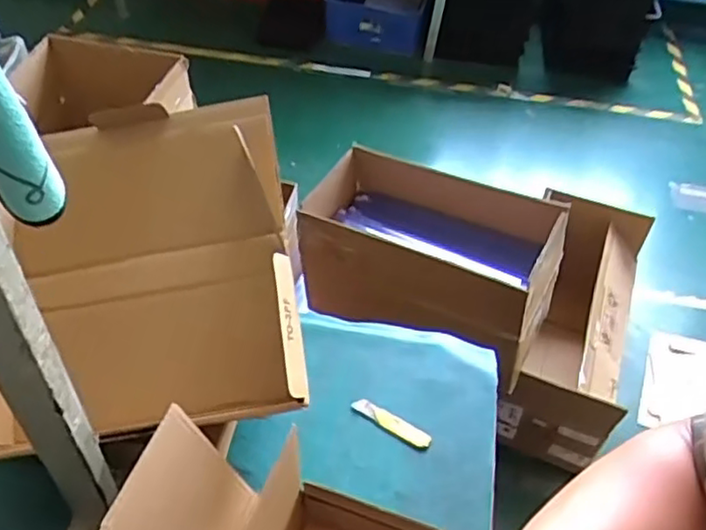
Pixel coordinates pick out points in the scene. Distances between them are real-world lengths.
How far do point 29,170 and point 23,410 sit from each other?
271mm

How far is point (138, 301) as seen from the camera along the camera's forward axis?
0.74 meters

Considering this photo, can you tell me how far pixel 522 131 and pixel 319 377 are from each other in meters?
2.10

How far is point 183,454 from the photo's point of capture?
0.61m

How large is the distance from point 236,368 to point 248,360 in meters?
0.02

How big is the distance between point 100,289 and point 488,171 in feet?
7.15

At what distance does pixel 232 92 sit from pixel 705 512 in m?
2.52

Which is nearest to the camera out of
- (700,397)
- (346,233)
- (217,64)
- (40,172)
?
(40,172)

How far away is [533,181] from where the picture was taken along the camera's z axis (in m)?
2.79

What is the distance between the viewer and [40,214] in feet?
1.34

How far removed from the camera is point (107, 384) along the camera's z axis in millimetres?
740

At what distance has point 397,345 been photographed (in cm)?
93.9

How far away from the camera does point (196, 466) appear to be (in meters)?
0.62

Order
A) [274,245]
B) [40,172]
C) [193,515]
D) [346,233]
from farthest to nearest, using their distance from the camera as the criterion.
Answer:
[346,233]
[274,245]
[193,515]
[40,172]

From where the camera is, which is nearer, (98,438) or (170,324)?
(98,438)

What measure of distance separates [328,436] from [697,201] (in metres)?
2.34

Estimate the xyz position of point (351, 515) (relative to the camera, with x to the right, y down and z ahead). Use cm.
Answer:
(-0.1, 24.9, 66.2)

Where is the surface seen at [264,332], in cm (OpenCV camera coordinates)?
(-10.0, 7.6, 74.7)

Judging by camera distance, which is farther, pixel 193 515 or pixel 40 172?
pixel 193 515

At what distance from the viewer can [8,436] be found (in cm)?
67.8

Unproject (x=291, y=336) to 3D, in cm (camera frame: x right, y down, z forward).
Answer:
(-6.1, 7.1, 66.4)

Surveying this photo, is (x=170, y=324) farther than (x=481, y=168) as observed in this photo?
No

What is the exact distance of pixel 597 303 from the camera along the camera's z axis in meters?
1.65
